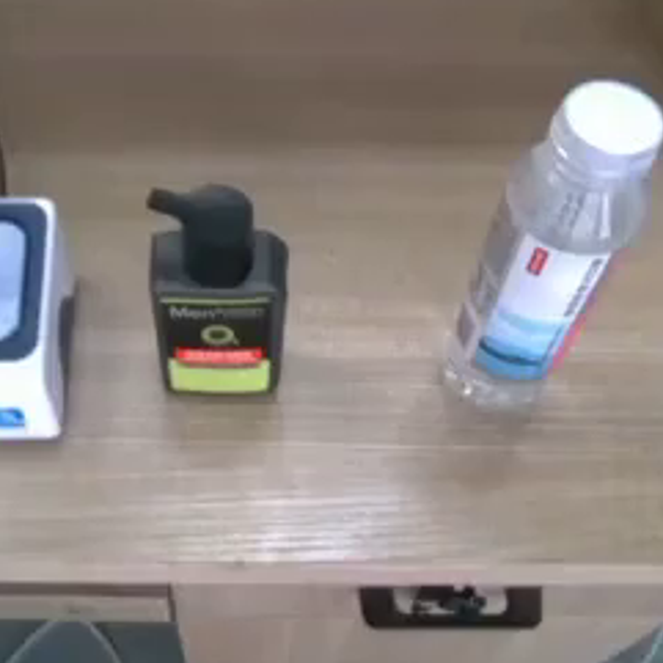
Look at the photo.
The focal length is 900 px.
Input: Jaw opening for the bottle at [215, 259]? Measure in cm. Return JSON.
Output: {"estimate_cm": 6.2}
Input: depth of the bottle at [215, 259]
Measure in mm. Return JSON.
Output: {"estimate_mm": 405}
